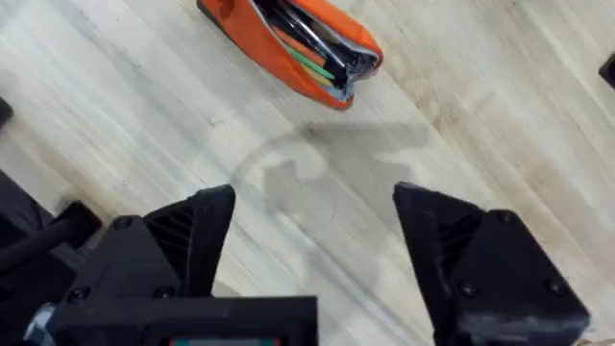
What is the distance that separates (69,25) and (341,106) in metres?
0.349

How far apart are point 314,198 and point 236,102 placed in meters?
0.163

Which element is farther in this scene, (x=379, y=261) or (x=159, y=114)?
(x=379, y=261)

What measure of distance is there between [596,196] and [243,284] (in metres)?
0.507

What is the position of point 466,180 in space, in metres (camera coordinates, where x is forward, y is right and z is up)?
(0.479, 0.211, -0.017)

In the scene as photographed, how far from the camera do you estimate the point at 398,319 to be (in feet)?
1.666

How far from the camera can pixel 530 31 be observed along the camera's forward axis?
0.452 metres

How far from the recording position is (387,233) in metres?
0.487

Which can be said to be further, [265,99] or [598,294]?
[598,294]

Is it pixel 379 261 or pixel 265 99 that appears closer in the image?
pixel 265 99

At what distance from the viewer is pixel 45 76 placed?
1.441ft

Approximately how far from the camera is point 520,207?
19.21 inches

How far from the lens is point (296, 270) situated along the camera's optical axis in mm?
491

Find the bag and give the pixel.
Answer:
(289, 43)

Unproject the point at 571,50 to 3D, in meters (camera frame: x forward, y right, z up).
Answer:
(0.458, 0.338, 0.153)

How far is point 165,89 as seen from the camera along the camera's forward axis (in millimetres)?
447

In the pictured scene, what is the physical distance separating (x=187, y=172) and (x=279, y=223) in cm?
13.9

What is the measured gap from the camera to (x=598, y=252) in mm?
502
